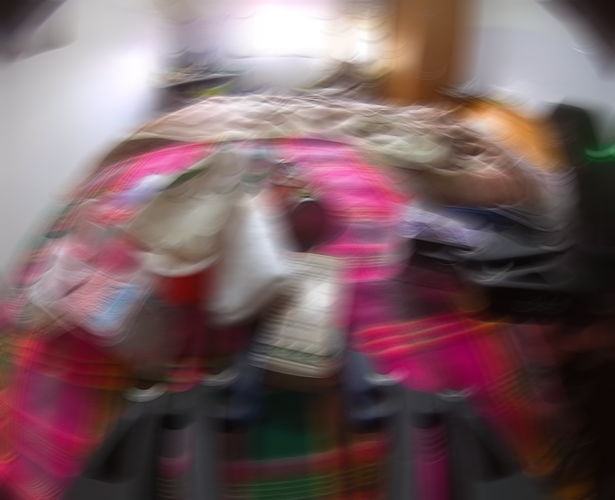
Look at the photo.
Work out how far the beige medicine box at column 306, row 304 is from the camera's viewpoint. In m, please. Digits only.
0.11

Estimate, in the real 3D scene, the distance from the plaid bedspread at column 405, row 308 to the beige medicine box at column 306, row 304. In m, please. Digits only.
0.09

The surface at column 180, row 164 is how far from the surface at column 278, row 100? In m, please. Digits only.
1.01

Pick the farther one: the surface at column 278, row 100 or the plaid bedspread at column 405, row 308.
surface at column 278, row 100

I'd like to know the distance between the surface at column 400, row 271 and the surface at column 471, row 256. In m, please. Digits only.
0.07

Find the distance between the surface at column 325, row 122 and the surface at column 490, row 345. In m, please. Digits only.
0.81

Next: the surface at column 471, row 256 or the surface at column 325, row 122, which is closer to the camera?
surface at column 471, row 256

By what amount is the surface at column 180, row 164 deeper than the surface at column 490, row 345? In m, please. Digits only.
0.19

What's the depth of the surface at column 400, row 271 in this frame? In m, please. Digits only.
0.16

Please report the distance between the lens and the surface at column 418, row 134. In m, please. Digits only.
0.77

